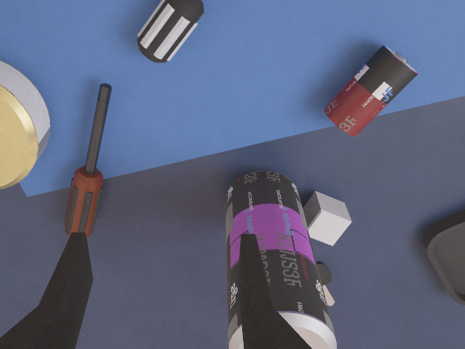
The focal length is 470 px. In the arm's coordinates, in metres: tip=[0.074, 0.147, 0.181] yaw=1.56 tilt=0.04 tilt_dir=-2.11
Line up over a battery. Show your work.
Battery: at (369, 91)
Where the gripper would land: (192, 58)
Gap right in the picture ≈ 0.103 m
Gap up in the picture ≈ -0.010 m
Picture right, in the arm's axes = (cos(yaw), sin(yaw)) = (cos(1.56), sin(1.56)) = (0.011, 1.000)
Picture up, in the arm's axes = (-sin(yaw), cos(yaw)) = (-1.000, 0.011)
Move = gap right * picture right + gap up * picture up = 0.103 * (0.011, 1.000) + (-0.010) * (-1.000, 0.011) = (0.011, 0.103) m
Target = tip + move = (0.074, 0.147) + (0.011, 0.103) = (0.085, 0.250) m
Length of the move = sqrt(0.011^2 + 0.103^2) = 0.104 m
Lined up already (within 0.02 m)? 0.104 >= 0.02, so no
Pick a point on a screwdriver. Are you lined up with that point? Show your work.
Screwdriver: at (170, 25)
Where the gripper would land: (192, 58)
Gap right in the picture ≈ -0.011 m
Gap up in the picture ≈ 0.026 m
Picture right, in the arm's axes = (cos(yaw), sin(yaw)) = (cos(1.56), sin(1.56)) = (0.011, 1.000)
Picture up, in the arm's axes = (-sin(yaw), cos(yaw)) = (-1.000, 0.011)
Move = gap right * picture right + gap up * picture up = -0.011 * (0.011, 1.000) + 0.026 * (-1.000, 0.011) = (-0.026, -0.011) m
Target = tip + move = (0.074, 0.147) + (-0.026, -0.011) = (0.048, 0.136) m
Length of the move = sqrt((-0.026)^2 + (-0.011)^2) = 0.028 m
Lined up (within 0.02 m)? 0.028 >= 0.02, so no
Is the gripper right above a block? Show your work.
Block: at (326, 218)
Where the gripper would land: (192, 58)
Gap right in the picture ≈ 0.092 m
Gap up in the picture ≈ -0.102 m
Picture right, in the arm's axes = (cos(yaw), sin(yaw)) = (cos(1.56), sin(1.56)) = (0.011, 1.000)
Picture up, in the arm's axes = (-sin(yaw), cos(yaw)) = (-1.000, 0.011)
Move = gap right * picture right + gap up * picture up = 0.092 * (0.011, 1.000) + (-0.102) * (-1.000, 0.011) = (0.103, 0.091) m
Target = tip + move = (0.074, 0.147) + (0.103, 0.091) = (0.177, 0.238) m
Length of the move = sqrt(0.103^2 + 0.091^2) = 0.137 m
Lined up (within 0.02 m)? 0.137 >= 0.02, so no
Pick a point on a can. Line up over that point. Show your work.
Can: at (282, 254)
Where the gripper would land: (192, 58)
Gap right in the picture ≈ 0.053 m
Gap up in the picture ≈ -0.077 m
Picture right, in the arm's axes = (cos(yaw), sin(yaw)) = (cos(1.56), sin(1.56)) = (0.011, 1.000)
Picture up, in the arm's axes = (-sin(yaw), cos(yaw)) = (-1.000, 0.011)
Move = gap right * picture right + gap up * picture up = 0.053 * (0.011, 1.000) + (-0.077) * (-1.000, 0.011) = (0.078, 0.052) m
Target = tip + move = (0.074, 0.147) + (0.078, 0.052) = (0.152, 0.199) m
Length of the move = sqrt(0.078^2 + 0.052^2) = 0.094 m
Lined up already (within 0.02 m)? 0.094 >= 0.02, so no
